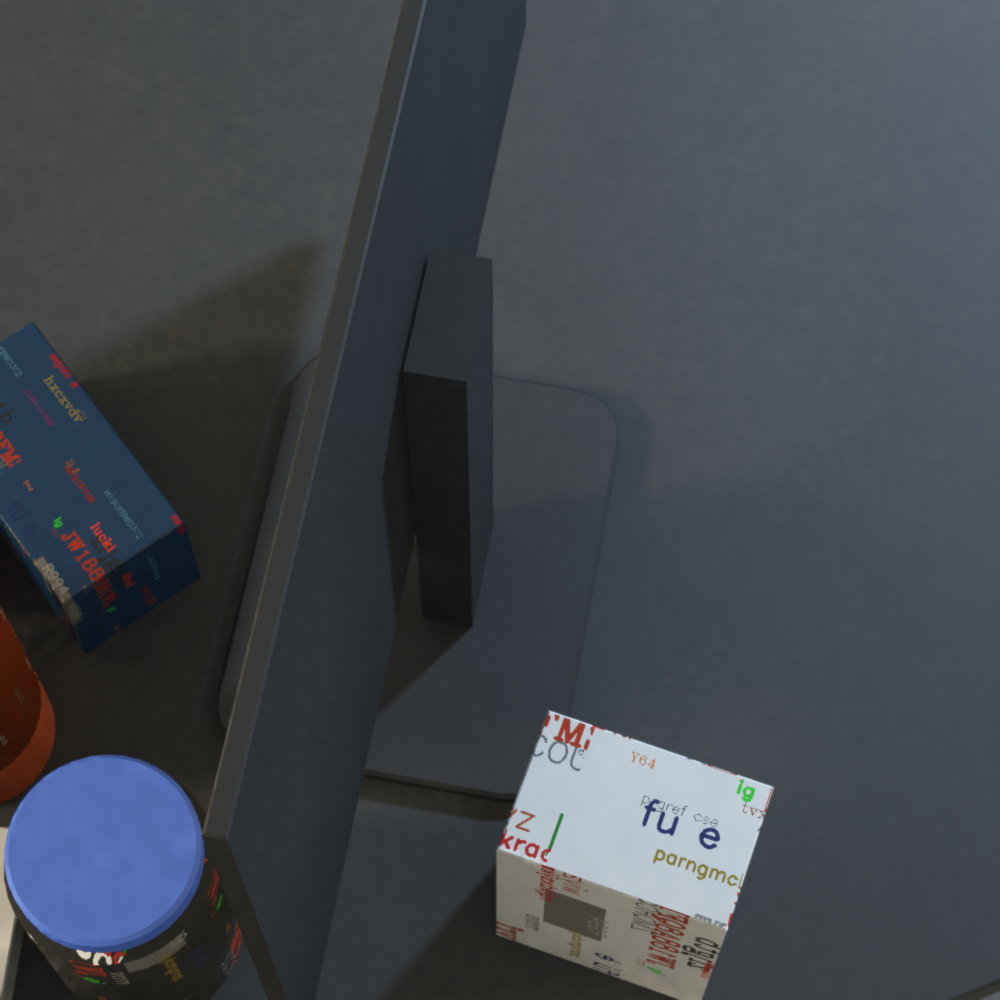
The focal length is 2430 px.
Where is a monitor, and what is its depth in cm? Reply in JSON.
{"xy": [387, 487], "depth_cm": 97.0}
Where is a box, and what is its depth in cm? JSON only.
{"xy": [81, 500], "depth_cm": 114.8}
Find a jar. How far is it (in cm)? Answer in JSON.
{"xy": [120, 883], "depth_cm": 99.7}
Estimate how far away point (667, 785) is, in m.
1.014
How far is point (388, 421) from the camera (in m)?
0.937
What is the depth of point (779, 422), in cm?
124.5
